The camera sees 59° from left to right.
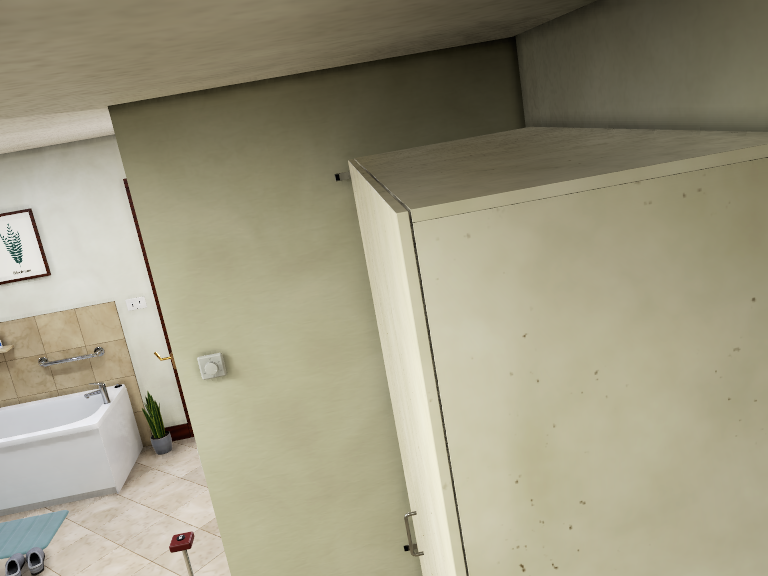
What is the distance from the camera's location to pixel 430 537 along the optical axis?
1.525 meters

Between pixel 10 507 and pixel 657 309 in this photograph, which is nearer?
pixel 657 309

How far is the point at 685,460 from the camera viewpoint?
3.364 feet

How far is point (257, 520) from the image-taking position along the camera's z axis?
8.160 ft

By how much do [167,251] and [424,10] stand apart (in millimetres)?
1346

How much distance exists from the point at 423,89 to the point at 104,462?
12.049ft

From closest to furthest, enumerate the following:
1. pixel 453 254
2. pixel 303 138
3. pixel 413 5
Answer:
pixel 453 254 → pixel 413 5 → pixel 303 138

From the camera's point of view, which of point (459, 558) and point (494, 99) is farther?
point (494, 99)

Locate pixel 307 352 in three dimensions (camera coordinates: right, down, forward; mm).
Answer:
(-265, 223, 2355)

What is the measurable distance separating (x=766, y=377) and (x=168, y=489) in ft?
14.299

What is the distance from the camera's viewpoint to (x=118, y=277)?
506.3 centimetres

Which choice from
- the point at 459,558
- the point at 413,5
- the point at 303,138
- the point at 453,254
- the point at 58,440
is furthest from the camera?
the point at 58,440

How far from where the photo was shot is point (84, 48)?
966mm

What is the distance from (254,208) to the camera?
2.220 meters

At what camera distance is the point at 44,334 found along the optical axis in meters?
5.099

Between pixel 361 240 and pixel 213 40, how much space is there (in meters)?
1.215

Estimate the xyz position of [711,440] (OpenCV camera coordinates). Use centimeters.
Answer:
(49.2, 22.9, 102.2)

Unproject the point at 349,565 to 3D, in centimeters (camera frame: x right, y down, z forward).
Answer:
(-13.0, 104.9, 257.0)

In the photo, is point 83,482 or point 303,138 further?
point 83,482

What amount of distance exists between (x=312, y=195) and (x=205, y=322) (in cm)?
56.2

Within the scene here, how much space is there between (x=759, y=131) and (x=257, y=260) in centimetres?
157.2

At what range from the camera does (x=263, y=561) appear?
8.299ft

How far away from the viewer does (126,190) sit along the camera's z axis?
16.110 ft
